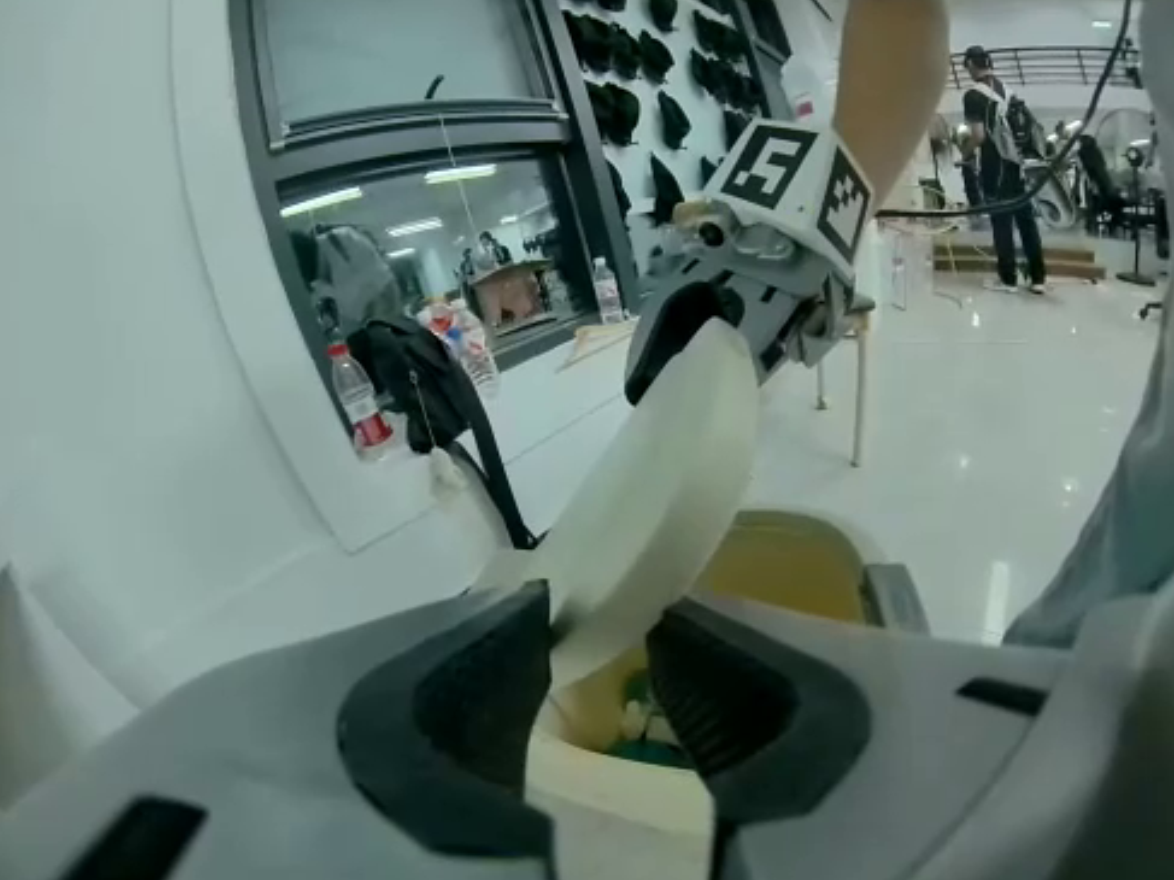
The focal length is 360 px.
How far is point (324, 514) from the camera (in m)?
0.495
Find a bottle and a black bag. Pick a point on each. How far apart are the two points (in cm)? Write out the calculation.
Bottle: pixel (360, 399), depth ~ 59.7 cm
Black bag: pixel (408, 360), depth ~ 57.1 cm
Difference across the image ~ 13.1 cm
Depth difference = 59.7 - 57.1 = 2.6 cm
Distance = sqrt(difference across the image**2 + depth difference**2) = sqrt(13.1**2 + 2.6**2) = 13.4 cm
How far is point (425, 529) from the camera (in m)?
0.613
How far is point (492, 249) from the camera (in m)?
1.084
